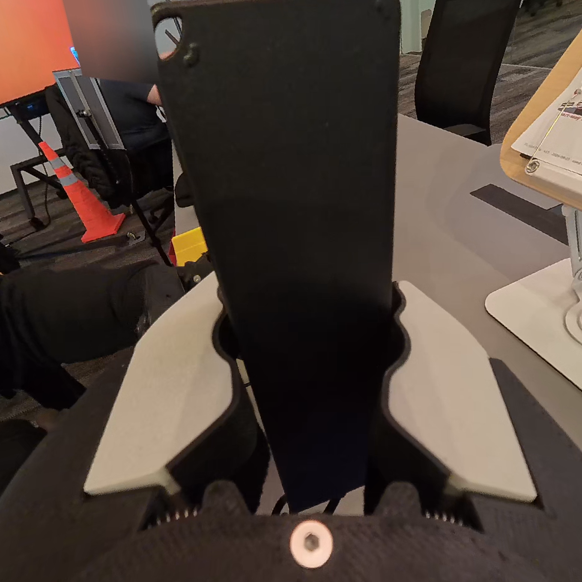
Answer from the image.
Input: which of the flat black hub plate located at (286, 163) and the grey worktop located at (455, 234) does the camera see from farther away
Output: The grey worktop
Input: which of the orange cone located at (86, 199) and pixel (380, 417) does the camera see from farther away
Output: The orange cone located at (86, 199)
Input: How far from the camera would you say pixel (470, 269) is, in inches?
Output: 19.4 in
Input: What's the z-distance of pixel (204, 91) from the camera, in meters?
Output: 0.071 m
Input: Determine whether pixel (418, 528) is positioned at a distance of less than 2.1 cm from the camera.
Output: No
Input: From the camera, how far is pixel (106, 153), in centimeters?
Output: 169.8 cm
